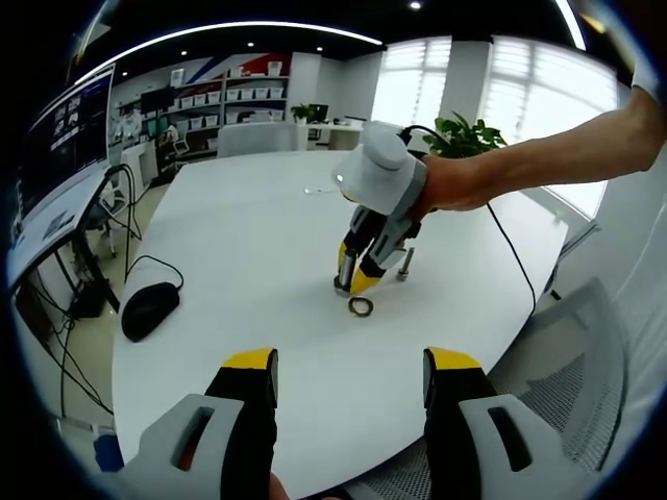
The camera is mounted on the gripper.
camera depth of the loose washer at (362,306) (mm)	301
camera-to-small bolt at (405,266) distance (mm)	352
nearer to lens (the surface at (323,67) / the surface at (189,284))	surface at (189,284)
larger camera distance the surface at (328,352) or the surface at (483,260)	surface at (483,260)
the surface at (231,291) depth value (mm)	288
